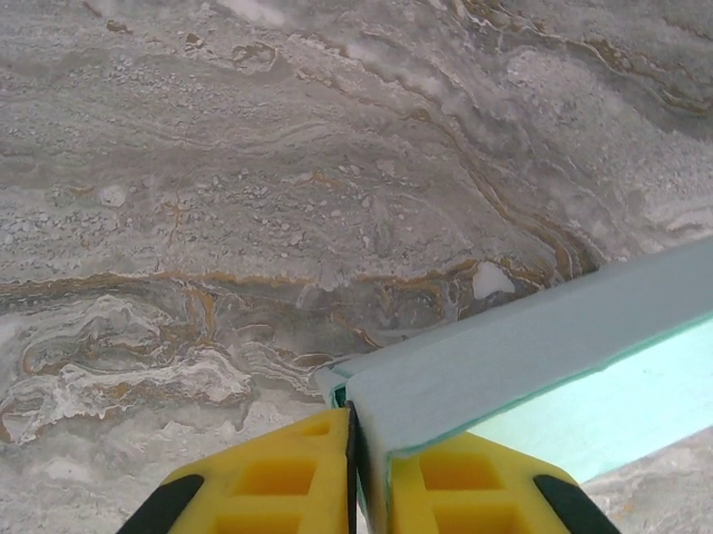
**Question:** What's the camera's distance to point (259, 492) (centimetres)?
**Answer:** 6 centimetres

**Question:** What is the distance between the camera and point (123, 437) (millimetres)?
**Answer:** 180 millimetres

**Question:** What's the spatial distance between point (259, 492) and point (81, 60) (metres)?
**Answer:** 0.22 metres

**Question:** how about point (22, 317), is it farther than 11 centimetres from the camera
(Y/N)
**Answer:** Y

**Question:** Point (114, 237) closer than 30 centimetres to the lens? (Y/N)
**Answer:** Y

